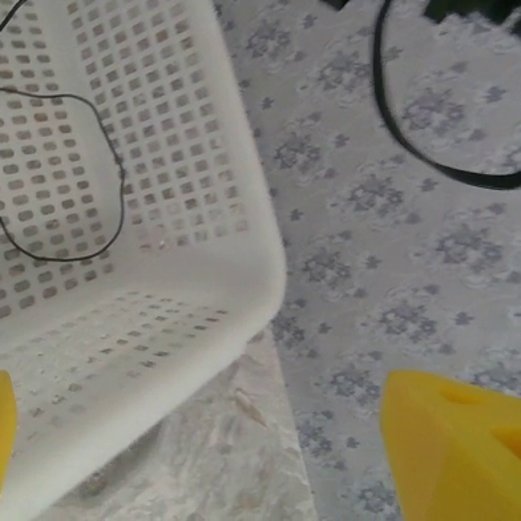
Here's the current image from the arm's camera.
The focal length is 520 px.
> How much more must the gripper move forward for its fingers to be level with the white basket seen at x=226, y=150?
23.7cm more.
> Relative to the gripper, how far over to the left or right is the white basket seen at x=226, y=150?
Approximately 1.9cm to the right.
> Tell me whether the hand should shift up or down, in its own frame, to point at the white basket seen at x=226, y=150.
Move the gripper down.
